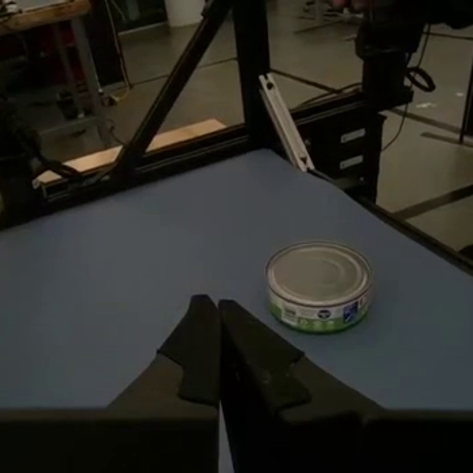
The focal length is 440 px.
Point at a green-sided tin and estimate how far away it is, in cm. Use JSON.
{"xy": [318, 271], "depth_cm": 35.9}
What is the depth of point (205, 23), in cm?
56.2
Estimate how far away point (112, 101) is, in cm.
390.3
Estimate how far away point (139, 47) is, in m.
4.947
